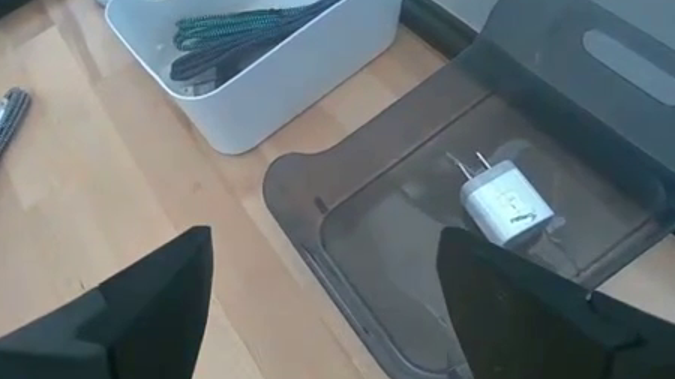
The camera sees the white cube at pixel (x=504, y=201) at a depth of 11 inches.
